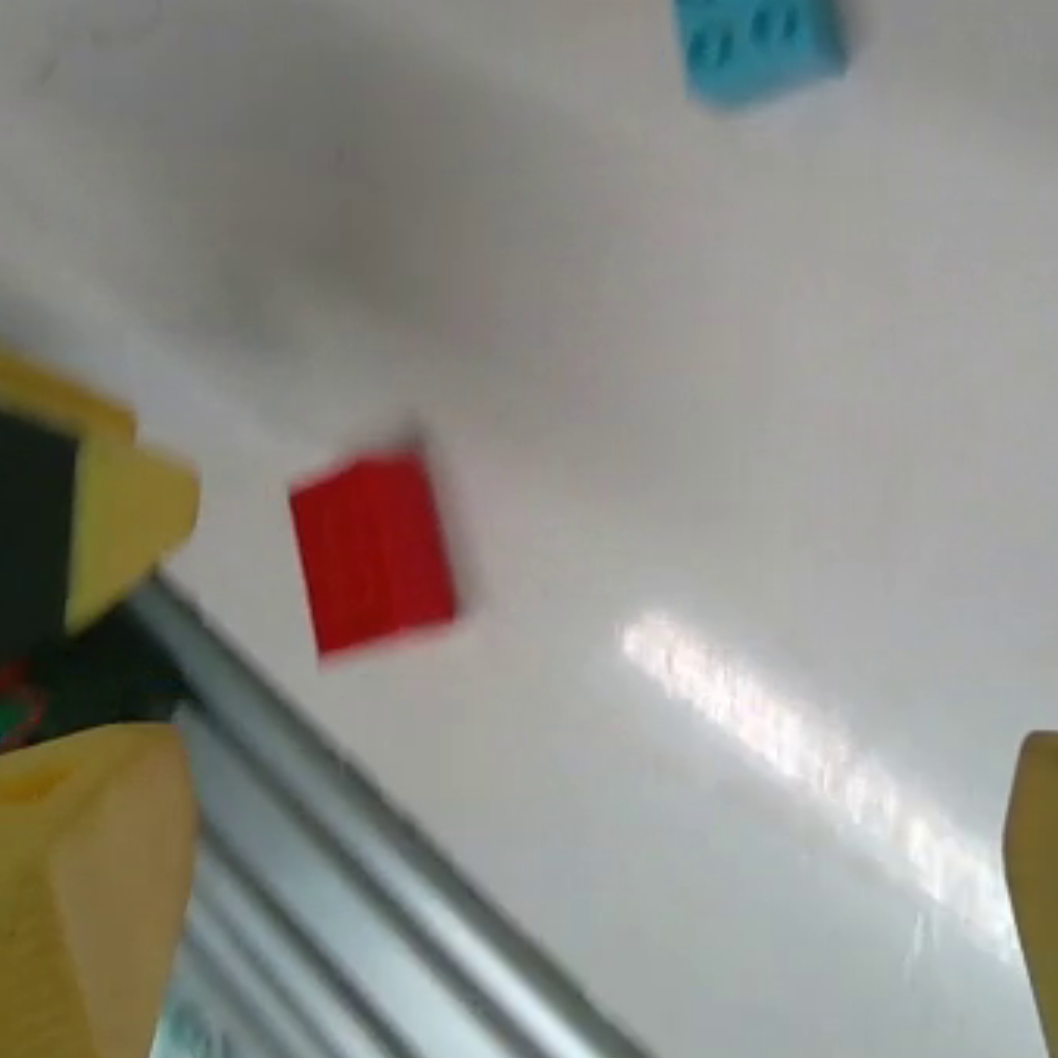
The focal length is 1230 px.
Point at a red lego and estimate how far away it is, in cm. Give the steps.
Pixel: (363, 519)
Edges: (350, 465), (390, 636)
Size in the image = sqrt((390 - 350)^2 + (636 - 465)^2) = 176 px
Actual size: about 4.5 cm
Distance = focal length * actual size / size in the image = 1230 * 4.5 / 176 = 31.4 cm
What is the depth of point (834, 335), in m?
0.274
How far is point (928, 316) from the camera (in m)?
0.263
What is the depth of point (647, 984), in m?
0.285
